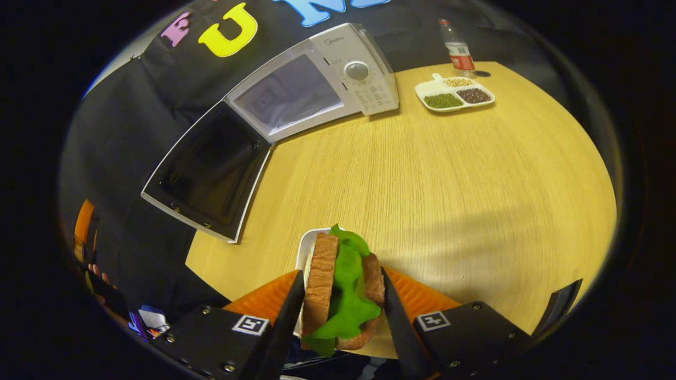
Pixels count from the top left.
Query: Depth to the spot at (258,141), please. (in cm)
Result: 49 centimeters
Query: Check the photo: how much farther is the spot at (394,60) than the spot at (282,94)? (in cm)
Result: 9 centimeters
Query: Which one is more distant from the lens: the spot at (455,164) or the spot at (365,149)?
Result: The spot at (365,149)
Query: Give the depth of the spot at (184,184) relative to the camera. (in cm)
Result: 27 centimeters
Query: Can you estimate how far the spot at (455,164) is from the spot at (295,246)? (in cm)
Result: 28 centimeters
Query: Looking at this photo, what's the depth of the spot at (295,246)? (in cm)
Result: 28 centimeters
